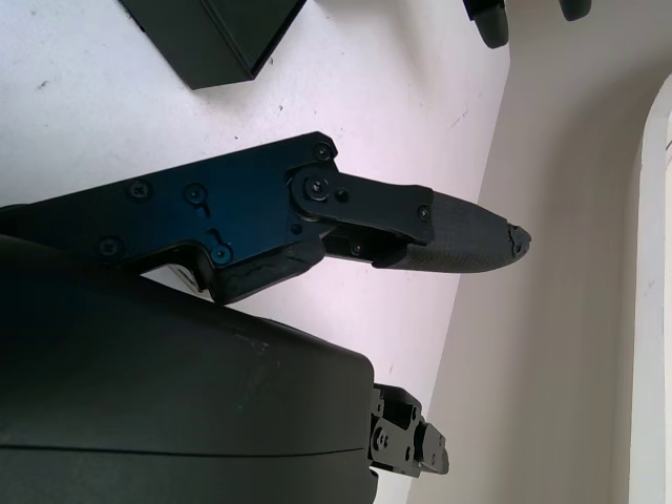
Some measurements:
Relative to the camera, pixel column 223, row 106 sits at a depth of 0.205 meters.
The photo places pixel column 645, row 243 at a depth of 0.633 meters.
Pixel column 526, row 396 lies at a distance from pixel column 223, row 106 of about 0.681 meters.
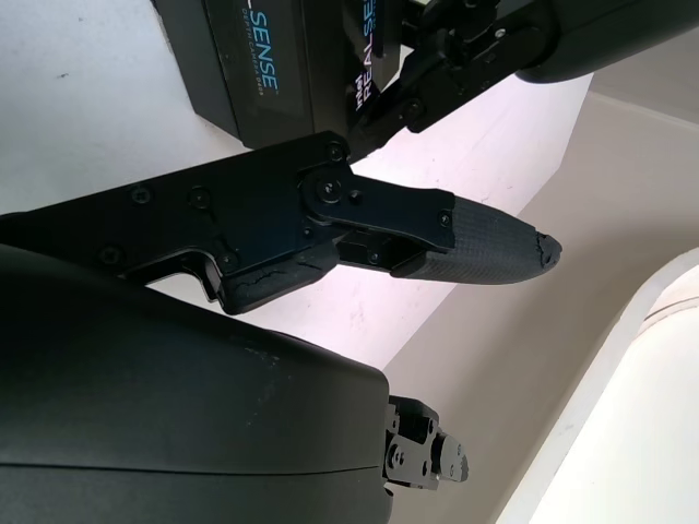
Relative to the camera, pixel column 309, row 328 sits at a depth of 0.431 meters.
The photo places pixel column 141, row 143 at a depth of 0.202 meters.
Pixel column 611, row 289 lies at a distance from pixel column 592, row 266 of about 0.058 meters.
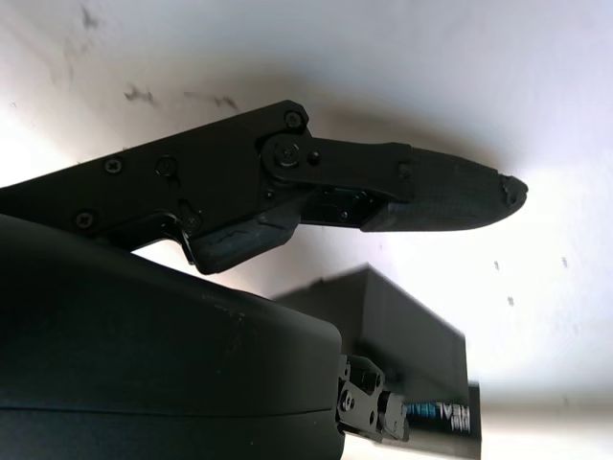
Relative to the camera, pixel column 0, row 361 sits at a depth of 0.045 meters.
